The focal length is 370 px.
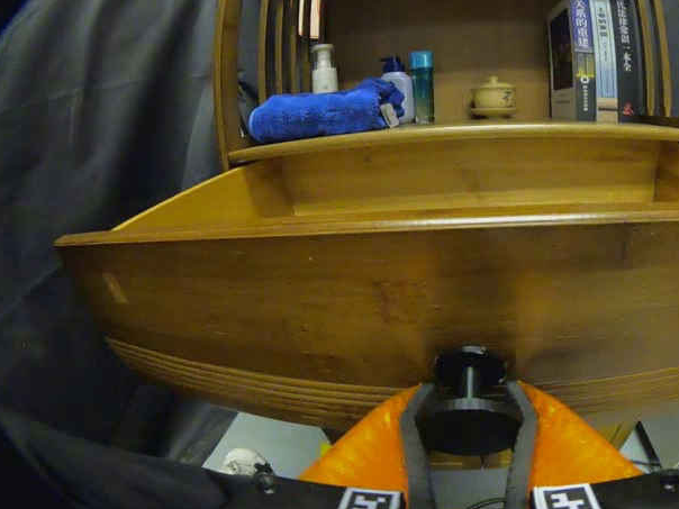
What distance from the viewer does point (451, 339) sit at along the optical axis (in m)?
0.144

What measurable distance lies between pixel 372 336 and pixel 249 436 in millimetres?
905

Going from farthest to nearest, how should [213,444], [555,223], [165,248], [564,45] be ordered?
[213,444], [564,45], [165,248], [555,223]

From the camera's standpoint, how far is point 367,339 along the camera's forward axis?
0.517 feet

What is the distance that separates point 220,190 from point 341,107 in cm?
16.8

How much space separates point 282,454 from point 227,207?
0.715 m

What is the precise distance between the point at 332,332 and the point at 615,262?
0.123m

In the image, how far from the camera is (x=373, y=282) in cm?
14.4

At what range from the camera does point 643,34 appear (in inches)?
11.53

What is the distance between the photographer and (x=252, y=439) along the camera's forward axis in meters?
0.839

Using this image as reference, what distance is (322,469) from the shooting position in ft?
0.306

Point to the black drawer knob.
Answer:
[469,401]

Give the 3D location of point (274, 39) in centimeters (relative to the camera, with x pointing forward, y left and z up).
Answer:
(47.0, 13.4, 36.2)

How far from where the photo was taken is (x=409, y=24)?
581 millimetres

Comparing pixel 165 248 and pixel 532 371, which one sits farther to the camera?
pixel 165 248

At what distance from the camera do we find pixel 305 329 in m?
0.166

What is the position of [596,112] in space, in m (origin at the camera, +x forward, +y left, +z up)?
(0.396, -0.350, 0.243)

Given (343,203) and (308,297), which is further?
(343,203)
